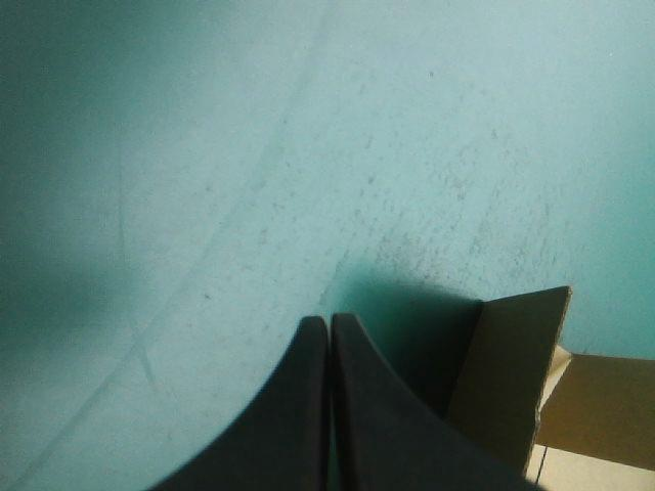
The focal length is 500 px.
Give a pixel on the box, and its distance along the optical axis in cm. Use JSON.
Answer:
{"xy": [512, 388], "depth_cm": 26.8}

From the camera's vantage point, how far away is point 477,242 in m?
0.338

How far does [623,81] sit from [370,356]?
448 millimetres

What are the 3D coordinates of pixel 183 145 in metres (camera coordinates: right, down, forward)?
(-0.065, -0.035, 0.235)

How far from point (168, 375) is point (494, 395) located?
17.3 centimetres

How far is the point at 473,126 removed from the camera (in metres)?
0.338

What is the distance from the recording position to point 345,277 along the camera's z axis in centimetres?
28.1

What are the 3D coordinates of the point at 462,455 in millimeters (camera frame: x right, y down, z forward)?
(18, 30, 65)

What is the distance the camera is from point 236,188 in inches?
9.80

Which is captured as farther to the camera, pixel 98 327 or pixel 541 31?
pixel 541 31

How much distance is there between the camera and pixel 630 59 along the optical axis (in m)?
0.445

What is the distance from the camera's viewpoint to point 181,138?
0.771 feet

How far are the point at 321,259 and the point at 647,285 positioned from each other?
339 millimetres

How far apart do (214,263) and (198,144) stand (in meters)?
0.057

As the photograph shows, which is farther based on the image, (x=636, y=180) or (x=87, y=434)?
(x=636, y=180)

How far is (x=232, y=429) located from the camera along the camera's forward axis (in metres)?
0.074

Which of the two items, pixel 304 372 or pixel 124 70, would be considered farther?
pixel 124 70

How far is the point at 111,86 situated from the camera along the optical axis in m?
0.219
